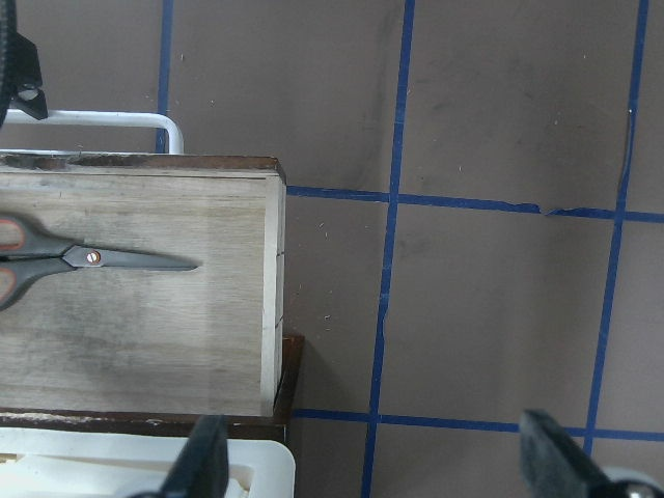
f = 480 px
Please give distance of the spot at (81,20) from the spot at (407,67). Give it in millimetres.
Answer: Around 332 mm
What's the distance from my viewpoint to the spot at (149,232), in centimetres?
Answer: Around 32.7 cm
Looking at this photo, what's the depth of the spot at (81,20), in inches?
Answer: Around 19.0 in
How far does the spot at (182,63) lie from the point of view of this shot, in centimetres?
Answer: Around 48.7 cm
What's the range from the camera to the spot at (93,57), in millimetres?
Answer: Around 486 mm
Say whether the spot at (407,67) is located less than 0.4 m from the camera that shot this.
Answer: Nope
